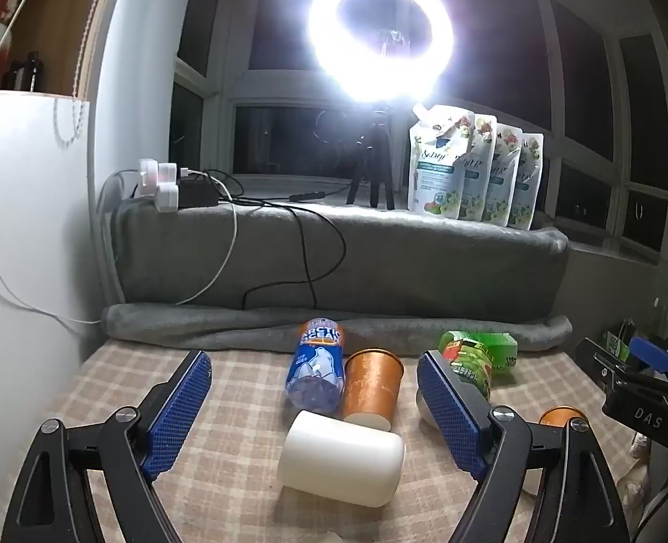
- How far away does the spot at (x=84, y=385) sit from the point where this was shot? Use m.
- 0.264 m
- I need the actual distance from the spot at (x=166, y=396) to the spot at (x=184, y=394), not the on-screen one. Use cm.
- 0.8 cm
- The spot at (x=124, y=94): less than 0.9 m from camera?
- yes
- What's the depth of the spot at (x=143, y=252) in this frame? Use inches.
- 15.6 in
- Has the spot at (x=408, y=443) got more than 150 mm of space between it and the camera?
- yes
